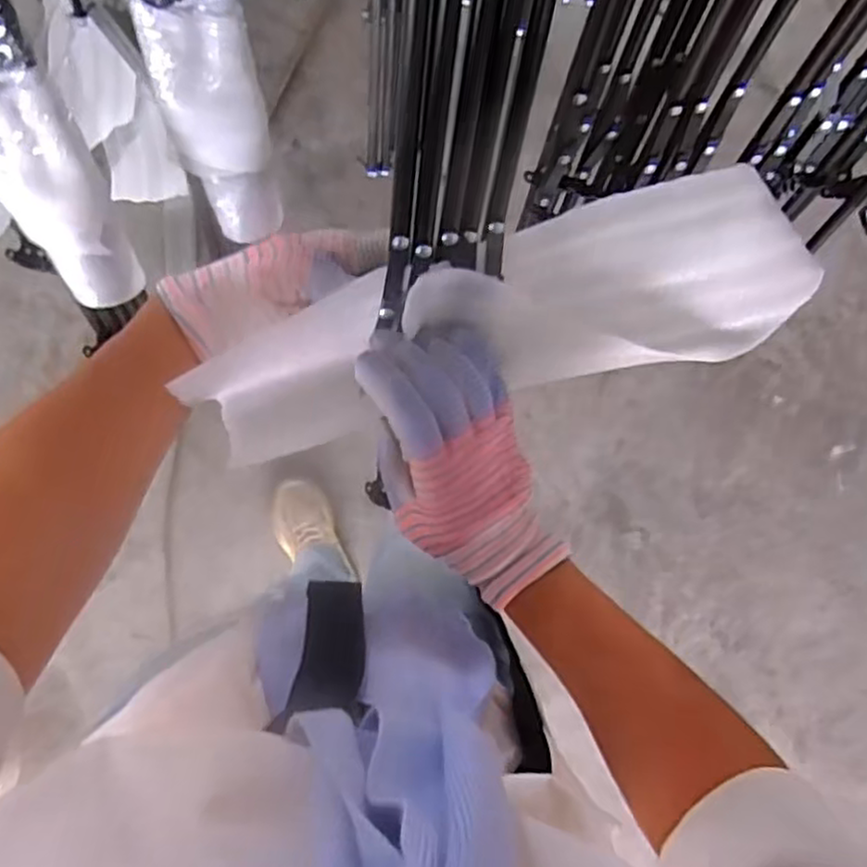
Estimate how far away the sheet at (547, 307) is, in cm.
40.2
